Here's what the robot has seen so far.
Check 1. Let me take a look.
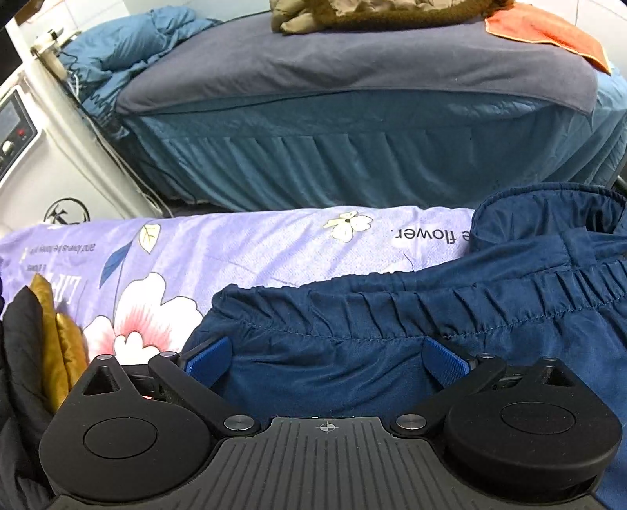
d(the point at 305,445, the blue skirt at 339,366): 0.09 metres.
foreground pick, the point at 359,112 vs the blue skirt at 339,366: The blue skirt at 339,366.
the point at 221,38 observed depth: 0.69 metres.
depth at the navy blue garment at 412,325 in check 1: 0.15 metres.
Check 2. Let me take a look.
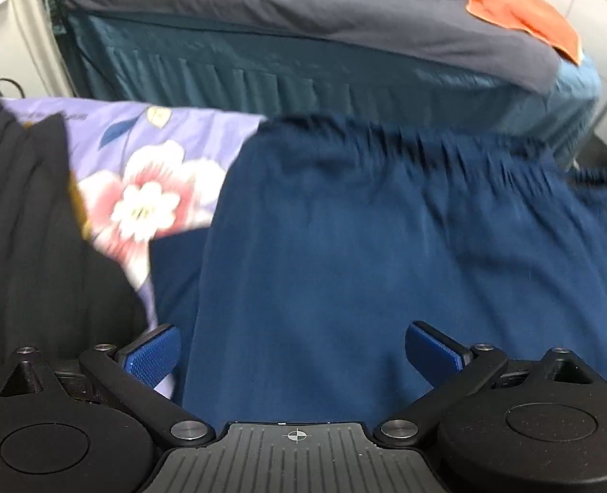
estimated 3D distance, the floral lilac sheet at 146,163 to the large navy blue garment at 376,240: 0.24 metres.
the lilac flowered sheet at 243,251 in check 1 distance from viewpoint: 0.24 metres.
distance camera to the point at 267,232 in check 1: 0.25 metres.
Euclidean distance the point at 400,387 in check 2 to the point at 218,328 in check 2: 0.10 metres.
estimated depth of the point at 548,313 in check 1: 0.13 metres.
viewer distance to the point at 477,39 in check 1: 0.34 metres.
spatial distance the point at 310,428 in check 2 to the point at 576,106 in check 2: 0.81 metres.
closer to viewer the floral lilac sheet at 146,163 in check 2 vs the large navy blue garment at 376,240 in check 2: The large navy blue garment.
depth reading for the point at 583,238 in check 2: 0.24 metres.
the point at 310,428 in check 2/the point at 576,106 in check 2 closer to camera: The point at 310,428 in check 2.
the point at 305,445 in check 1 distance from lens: 0.06 metres.
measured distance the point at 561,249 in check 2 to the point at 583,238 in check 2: 0.04 metres.
